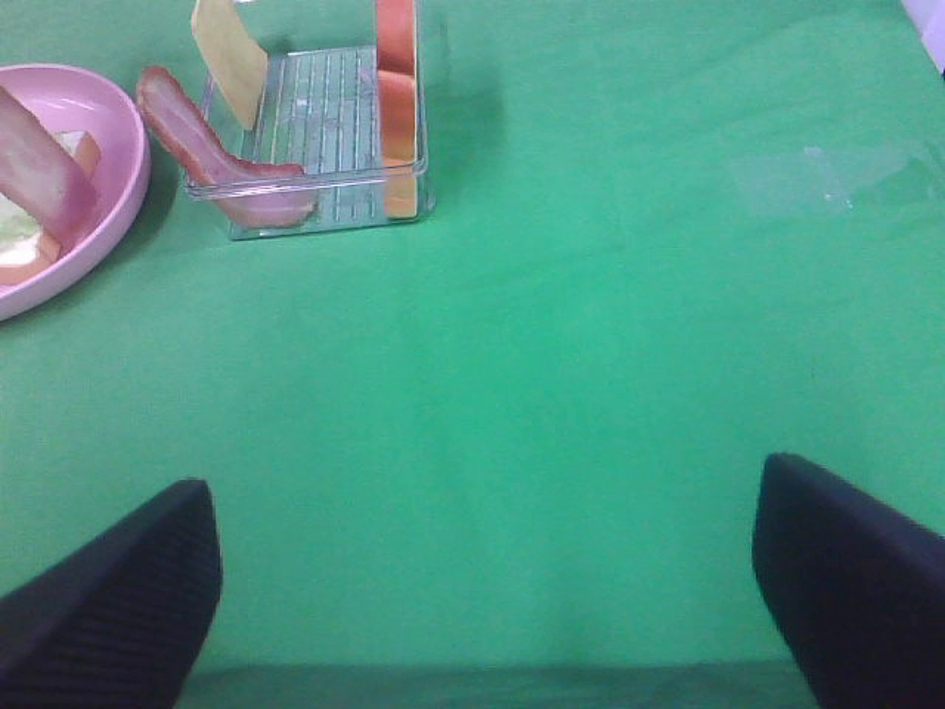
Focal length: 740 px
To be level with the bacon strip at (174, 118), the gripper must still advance 30 centimetres.
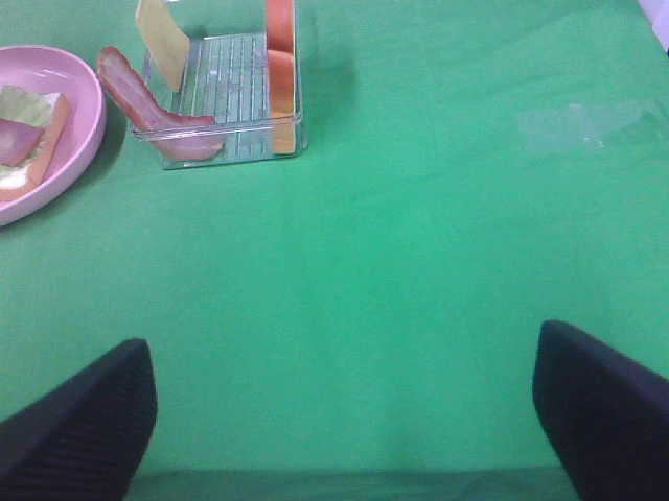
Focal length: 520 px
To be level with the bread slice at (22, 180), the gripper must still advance 30 centimetres.
